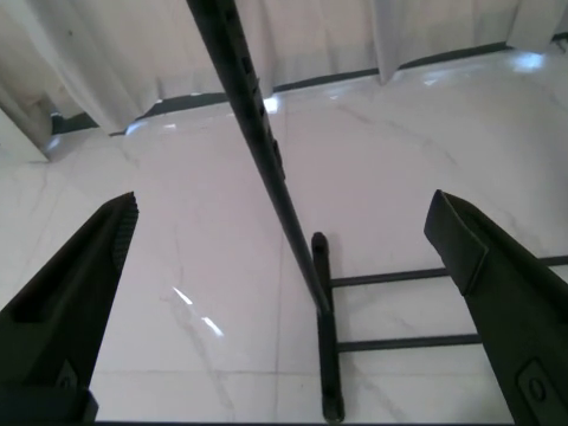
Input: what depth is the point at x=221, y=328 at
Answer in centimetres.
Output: 88.5 cm
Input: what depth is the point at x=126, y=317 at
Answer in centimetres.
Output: 95.5 cm
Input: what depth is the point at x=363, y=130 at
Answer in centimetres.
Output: 115.4 cm
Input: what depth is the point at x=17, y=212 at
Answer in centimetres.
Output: 127.8 cm
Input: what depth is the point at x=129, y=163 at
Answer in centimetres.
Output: 130.8 cm
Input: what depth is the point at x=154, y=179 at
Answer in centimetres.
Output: 123.6 cm
